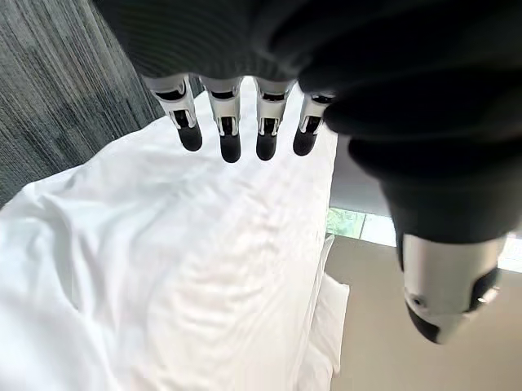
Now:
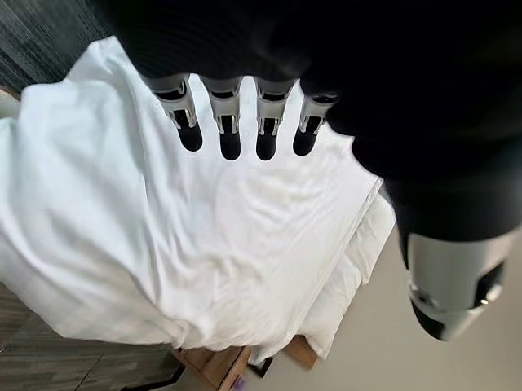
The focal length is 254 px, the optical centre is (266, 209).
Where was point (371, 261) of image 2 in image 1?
[337, 344]
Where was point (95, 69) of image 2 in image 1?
[27, 206]
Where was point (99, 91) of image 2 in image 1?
[31, 227]
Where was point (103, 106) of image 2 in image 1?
[33, 240]
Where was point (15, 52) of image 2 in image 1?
out of view
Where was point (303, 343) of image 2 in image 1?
out of view
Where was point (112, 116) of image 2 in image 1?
[41, 249]
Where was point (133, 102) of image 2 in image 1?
[65, 232]
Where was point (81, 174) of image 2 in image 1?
[1, 314]
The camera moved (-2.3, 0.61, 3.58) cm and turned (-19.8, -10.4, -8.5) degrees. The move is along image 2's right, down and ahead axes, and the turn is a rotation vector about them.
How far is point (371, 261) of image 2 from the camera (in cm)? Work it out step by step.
Match in image 1: (337, 344)
Lens distortion: small
With the camera's turn undone = (337, 344) rotated by (19.8, 10.4, 8.5) degrees = (364, 262)
Parallax in x = 364 - 371 = -7 px, too small to triangulate
Estimated depth ~ 139.8 cm
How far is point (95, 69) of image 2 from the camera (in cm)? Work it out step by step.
Match in image 1: (27, 206)
Lens distortion: small
With the camera's turn undone = (27, 206) rotated by (19.8, 10.4, 8.5) degrees = (96, 90)
Parallax in y = 90 - 69 = 21 px
Pixels from centre = 90 - 209 = -119 px
Depth = (focal length * move down - pixels from centre * move ahead) / parallax = (254 * 0.61 - (-119) * 3.58) / 21 = (154.94 - (-426.02)) / 21 = 580.96 / 21 = 27.7 cm
